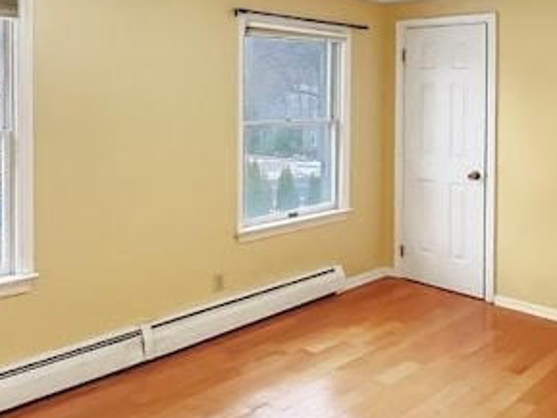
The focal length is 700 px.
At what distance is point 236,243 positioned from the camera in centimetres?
445

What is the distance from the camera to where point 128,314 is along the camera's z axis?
3.80m

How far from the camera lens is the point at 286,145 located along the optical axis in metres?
4.91

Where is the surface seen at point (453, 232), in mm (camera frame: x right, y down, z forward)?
(1323, 180, 5325)

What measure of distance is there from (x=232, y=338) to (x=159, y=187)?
1.06 meters

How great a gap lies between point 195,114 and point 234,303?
3.96ft

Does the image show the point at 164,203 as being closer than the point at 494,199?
Yes

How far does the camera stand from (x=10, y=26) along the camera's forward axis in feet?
10.6

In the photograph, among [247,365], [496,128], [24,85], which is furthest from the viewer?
[496,128]

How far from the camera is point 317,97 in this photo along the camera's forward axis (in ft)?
16.9

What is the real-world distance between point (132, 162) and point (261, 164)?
1155mm

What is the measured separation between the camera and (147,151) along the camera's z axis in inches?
151

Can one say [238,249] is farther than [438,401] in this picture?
Yes

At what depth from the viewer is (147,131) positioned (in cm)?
383

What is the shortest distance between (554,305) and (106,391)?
3043 millimetres

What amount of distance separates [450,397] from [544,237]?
1.82 meters

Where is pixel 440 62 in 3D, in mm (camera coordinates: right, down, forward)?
(1202, -1087, 5298)

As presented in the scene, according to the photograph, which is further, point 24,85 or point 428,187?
point 428,187

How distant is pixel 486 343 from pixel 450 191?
1.44 meters

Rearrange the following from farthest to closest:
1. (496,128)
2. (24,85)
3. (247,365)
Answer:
1. (496,128)
2. (247,365)
3. (24,85)

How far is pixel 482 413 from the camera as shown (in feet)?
10.7

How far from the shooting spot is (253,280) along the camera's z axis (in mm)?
4586

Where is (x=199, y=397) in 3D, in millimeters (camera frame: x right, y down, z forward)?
(-393, 936, 3396)
